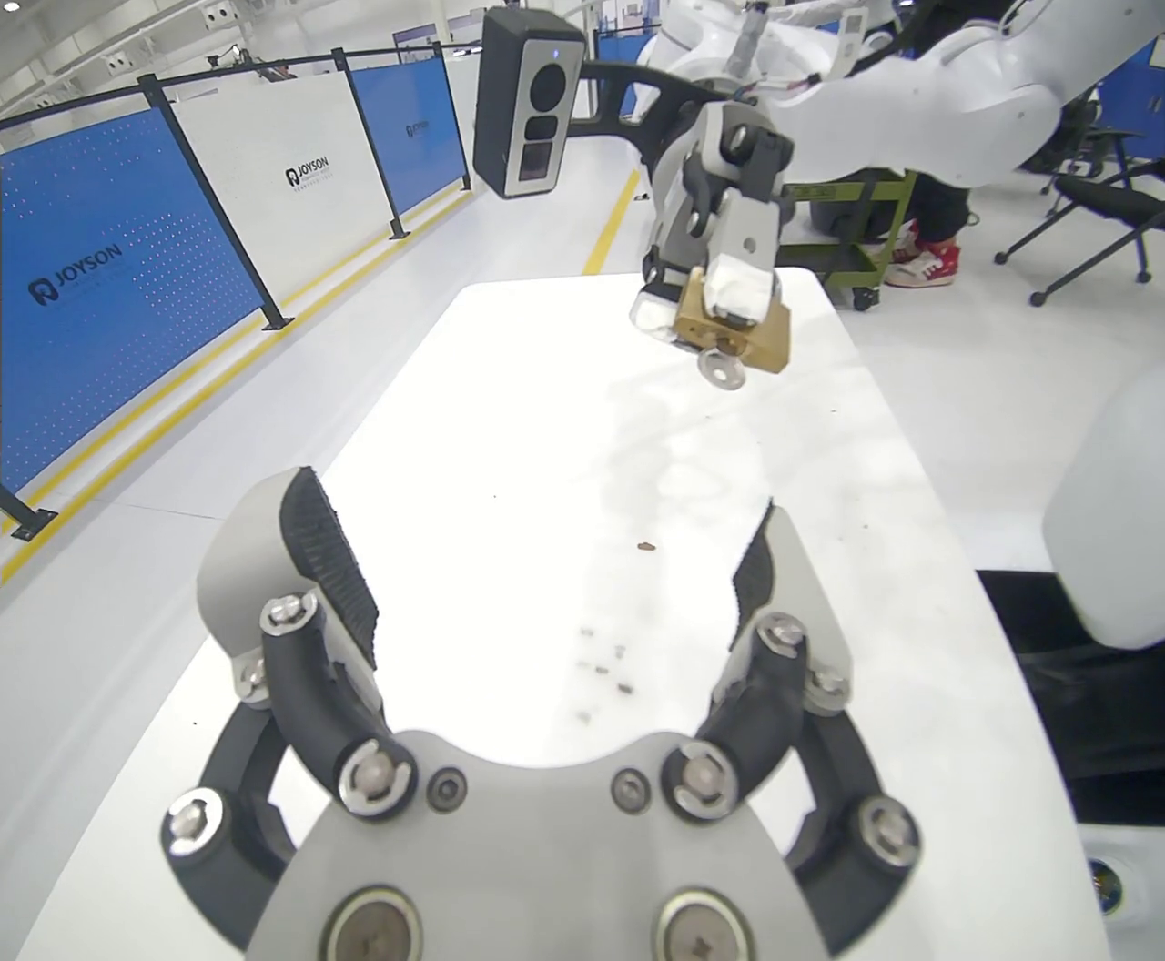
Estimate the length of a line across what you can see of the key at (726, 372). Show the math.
Real size ≈ 1.9 cm
Edges: (698, 358), (744, 382)
Size in the image = √((744 - 698)² + (382 - 358)²) = 52 px
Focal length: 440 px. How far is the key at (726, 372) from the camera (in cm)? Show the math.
Depth = focal length · real size / size in the image = 440 · 1.9 / 52 = 16.1 cm
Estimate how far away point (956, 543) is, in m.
0.321
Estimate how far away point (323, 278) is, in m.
2.665
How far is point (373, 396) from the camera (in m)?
1.776
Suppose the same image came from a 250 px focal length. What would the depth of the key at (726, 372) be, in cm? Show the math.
Depth = focal length · real size / size in the image = 250 · 1.9 / 52 = 9.1 cm
